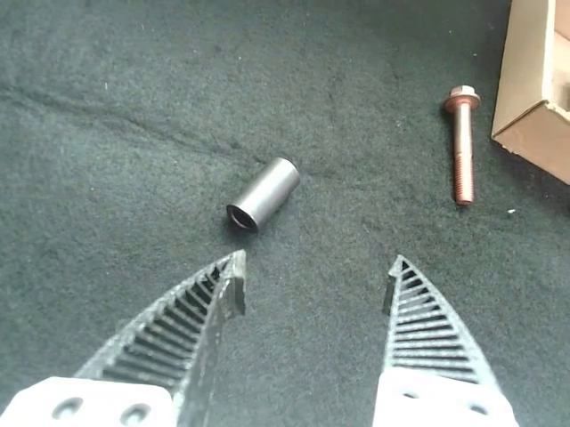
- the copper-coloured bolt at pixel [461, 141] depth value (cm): 23.5
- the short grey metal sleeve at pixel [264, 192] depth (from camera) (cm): 17.7
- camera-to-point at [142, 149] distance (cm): 18.8
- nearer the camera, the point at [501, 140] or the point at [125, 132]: point at [125, 132]
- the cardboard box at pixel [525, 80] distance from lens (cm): 24.5
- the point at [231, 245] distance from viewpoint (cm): 18.2
